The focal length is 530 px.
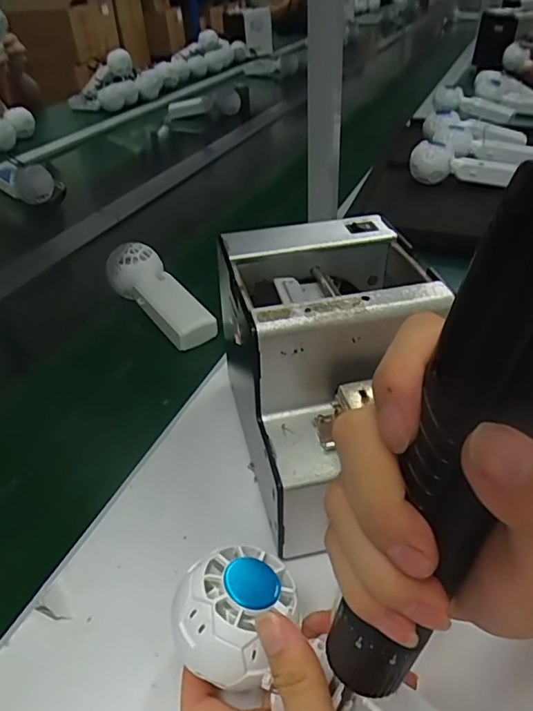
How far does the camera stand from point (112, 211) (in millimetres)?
841

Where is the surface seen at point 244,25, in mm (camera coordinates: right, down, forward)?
(-104, -1527, 2448)

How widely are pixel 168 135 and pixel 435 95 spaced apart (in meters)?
0.739

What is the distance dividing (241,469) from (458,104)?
1.178m

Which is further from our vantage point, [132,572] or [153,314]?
[153,314]

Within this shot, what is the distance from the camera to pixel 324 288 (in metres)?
0.360

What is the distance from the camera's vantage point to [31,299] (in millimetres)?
986

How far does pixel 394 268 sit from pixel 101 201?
1.630 m

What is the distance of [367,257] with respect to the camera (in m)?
0.381

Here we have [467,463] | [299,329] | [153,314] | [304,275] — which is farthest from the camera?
[153,314]

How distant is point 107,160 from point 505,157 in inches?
48.97

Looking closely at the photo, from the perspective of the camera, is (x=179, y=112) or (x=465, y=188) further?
(x=179, y=112)

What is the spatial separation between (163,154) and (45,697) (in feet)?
5.181

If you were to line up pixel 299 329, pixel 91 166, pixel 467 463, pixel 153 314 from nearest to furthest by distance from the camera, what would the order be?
pixel 467 463, pixel 299 329, pixel 153 314, pixel 91 166

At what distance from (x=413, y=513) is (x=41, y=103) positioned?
6.318 feet

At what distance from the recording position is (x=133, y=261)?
60.0cm

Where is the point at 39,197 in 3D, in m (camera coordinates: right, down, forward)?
(-0.391, -0.271, 0.911)

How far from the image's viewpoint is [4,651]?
0.956 feet

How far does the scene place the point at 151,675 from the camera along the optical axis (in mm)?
283

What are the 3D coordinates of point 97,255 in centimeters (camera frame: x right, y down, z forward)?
(-29.9, -17.7, 94.0)

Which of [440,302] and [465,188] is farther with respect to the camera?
[465,188]

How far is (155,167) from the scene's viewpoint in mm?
1688

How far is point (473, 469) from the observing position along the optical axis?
0.434ft
